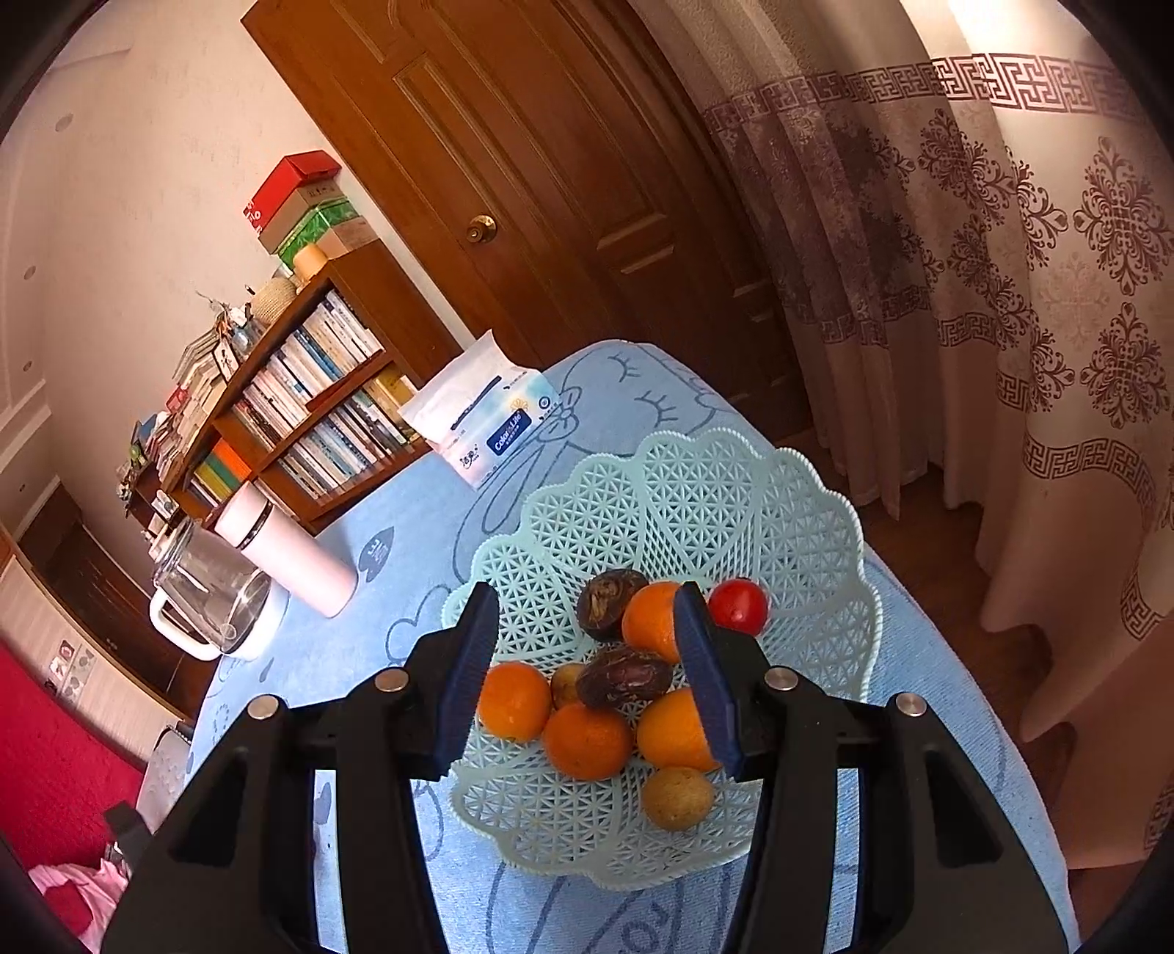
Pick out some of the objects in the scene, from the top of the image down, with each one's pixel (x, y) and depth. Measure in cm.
1. red cardboard box: [291, 172], 71.7 cm
2. book: [315, 324], 98.8 cm
3. wooden bookshelf: [414, 340], 102.2 cm
4. book: [357, 348], 102.8 cm
5. book: [293, 351], 104.4 cm
6. white tissue pack: [482, 405], 42.7 cm
7. book: [221, 449], 135.8 cm
8. light blue plastic basket: [708, 509], 23.1 cm
9. pink thermos bottle: [265, 534], 35.6 cm
10. red tomato: [739, 605], 18.1 cm
11. dark purple fruit: [601, 606], 22.0 cm
12. glass electric kettle: [232, 606], 43.5 cm
13. orange fruit: [647, 624], 18.7 cm
14. dark purple fruit: [618, 674], 16.0 cm
15. orange fruit: [514, 704], 18.7 cm
16. orange fruit: [670, 733], 14.7 cm
17. orange fruit: [582, 743], 16.3 cm

